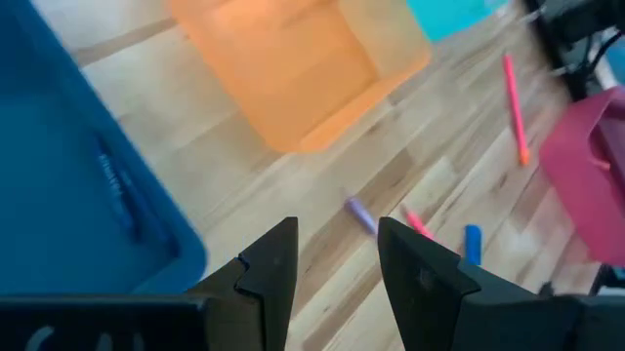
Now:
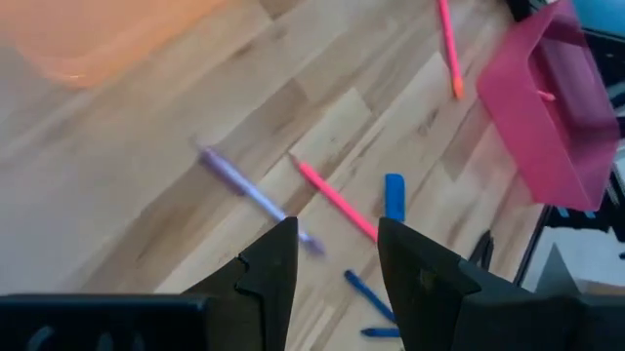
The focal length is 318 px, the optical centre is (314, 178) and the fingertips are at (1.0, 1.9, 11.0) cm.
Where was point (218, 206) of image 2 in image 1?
[354, 240]
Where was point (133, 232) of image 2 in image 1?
[303, 254]
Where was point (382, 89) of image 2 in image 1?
[465, 156]
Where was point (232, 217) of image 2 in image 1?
[362, 249]
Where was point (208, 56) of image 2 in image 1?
[353, 132]
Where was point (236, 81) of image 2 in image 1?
[369, 150]
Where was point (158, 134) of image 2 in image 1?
[322, 186]
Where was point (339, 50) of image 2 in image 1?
[436, 126]
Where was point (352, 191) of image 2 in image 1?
[442, 236]
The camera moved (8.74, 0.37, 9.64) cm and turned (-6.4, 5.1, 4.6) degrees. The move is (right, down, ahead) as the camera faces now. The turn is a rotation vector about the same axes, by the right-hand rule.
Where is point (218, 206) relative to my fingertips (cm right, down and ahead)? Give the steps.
Same point in image 1: (354, 240)
Lens distortion: small
With the camera's turn undone = (354, 240) rotated by (6.4, -5.1, -4.6) degrees = (328, 201)
Disparity in x = 328 - 218 = 110 px
Pixels from centre = 328 - 314 = 14 px
Depth = (focal length * move right - pixels from centre * move ahead) / disparity = (318 * 8.74 - 14 * 9.64) / 110 = (2779.32 - 134.96) / 110 = 2644.36 / 110 = 24.0 cm
Right of the camera = (x - centre x) * depth / focal length = (218 - 314) * 24.0 / 318 = -7.2 cm
Down from the camera = (y - centre y) * depth / focal length = (206 - 178) * 24.0 / 318 = 2.1 cm
From the fingertips = (right, down, depth) - fingertips = (-7.2, 2.1, 24.0) - (1.0, 1.9, 11.0) = (-8.2, 0.2, 13.0) cm
Would the fingertips close on that exact spot? no
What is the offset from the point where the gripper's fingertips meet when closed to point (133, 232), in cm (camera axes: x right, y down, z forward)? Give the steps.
Same point in image 1: (303, 254)
Lens distortion: small
With the camera's turn undone = (303, 254) rotated by (6.4, -5.1, -4.6) degrees = (280, 219)
Disparity in x = 280 - 133 = 147 px
Pixels from centre = 280 - 314 = -34 px
Depth = (focal length * move right - pixels from centre * move ahead) / disparity = (318 * 8.74 - (-34) * 9.64) / 147 = (2779.32 - (-327.76)) / 147 = 3107.08 / 147 = 21.1 cm
Right of the camera = (x - centre x) * depth / focal length = (133 - 314) * 21.1 / 318 = -12.0 cm
Down from the camera = (y - centre y) * depth / focal length = (232 - 178) * 21.1 / 318 = 3.6 cm
From the fingertips = (right, down, depth) - fingertips = (-12.0, 3.6, 21.1) - (1.0, 1.9, 11.0) = (-13.0, 1.7, 10.1) cm
Would the fingertips close on that exact spot? no
